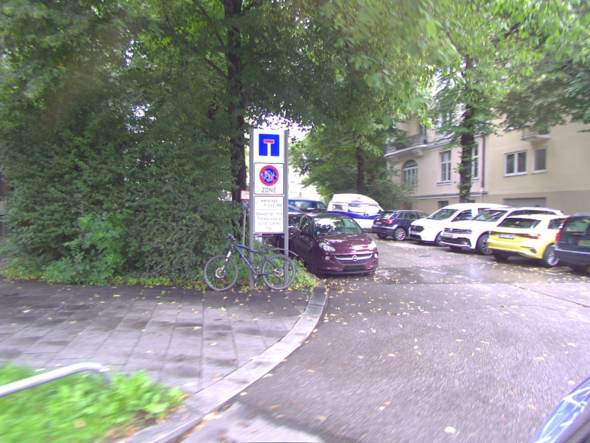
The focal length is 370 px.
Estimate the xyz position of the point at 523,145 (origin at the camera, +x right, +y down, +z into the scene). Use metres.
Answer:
(13.84, -4.45, 22.73)

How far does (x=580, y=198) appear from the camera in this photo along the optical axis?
1960 centimetres

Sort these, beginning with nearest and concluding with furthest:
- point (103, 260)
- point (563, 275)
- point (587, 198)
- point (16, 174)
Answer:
point (103, 260)
point (16, 174)
point (563, 275)
point (587, 198)

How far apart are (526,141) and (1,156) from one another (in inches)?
999

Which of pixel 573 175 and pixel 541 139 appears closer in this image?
pixel 573 175

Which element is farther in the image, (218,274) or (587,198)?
(587,198)

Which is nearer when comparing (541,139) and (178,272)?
(178,272)

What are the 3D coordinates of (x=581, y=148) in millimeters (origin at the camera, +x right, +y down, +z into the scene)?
(14837, -3659, 19505)

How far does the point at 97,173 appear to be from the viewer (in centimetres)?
707

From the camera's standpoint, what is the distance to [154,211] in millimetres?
6926

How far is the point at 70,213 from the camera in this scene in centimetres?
721

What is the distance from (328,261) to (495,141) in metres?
21.0

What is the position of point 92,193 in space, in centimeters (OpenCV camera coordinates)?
(-397, -52, 701)

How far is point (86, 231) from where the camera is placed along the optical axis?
725 cm

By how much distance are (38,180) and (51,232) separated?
102cm

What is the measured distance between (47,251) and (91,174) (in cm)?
259

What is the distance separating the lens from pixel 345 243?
29.1 ft

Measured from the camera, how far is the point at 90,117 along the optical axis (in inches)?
269

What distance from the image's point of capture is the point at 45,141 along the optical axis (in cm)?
714

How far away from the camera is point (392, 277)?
857cm

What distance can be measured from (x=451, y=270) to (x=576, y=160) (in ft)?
50.6

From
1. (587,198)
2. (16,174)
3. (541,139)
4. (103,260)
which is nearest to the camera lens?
(103,260)

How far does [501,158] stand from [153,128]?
23716mm
